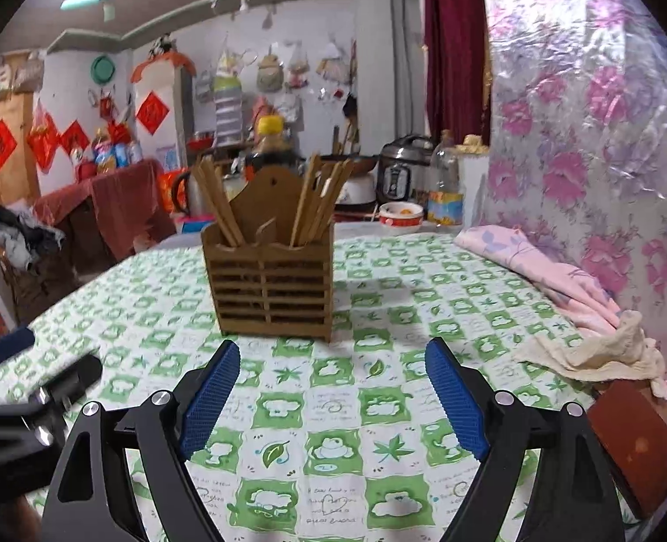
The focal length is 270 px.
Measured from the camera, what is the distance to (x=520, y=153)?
468 mm

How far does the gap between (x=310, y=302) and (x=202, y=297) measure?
0.23 meters

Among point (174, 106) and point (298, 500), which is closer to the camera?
point (298, 500)

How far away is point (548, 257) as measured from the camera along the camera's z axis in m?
0.44

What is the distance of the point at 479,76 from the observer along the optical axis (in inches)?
19.40

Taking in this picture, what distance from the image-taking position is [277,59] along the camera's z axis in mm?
1877

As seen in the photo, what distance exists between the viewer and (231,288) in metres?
0.30

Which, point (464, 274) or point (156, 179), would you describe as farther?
point (156, 179)

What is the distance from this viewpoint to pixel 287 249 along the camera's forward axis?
27.6 cm

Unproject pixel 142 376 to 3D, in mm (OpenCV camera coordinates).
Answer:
(-216, 119, 236)

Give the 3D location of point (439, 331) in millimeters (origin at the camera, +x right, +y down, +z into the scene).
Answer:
(132, 75, 315)

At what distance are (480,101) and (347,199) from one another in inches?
21.38

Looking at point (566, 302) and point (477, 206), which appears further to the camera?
point (477, 206)

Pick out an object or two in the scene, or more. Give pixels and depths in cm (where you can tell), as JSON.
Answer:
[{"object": "bench", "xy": [333, 429], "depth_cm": 19.8}, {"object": "wooden utensil holder", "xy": [268, 279], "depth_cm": 29.3}, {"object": "cream rag", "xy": [598, 350]}]

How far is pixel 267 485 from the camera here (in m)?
0.15

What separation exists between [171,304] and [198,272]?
12.7 centimetres

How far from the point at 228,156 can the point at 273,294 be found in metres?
2.15

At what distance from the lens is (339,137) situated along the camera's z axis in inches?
88.96
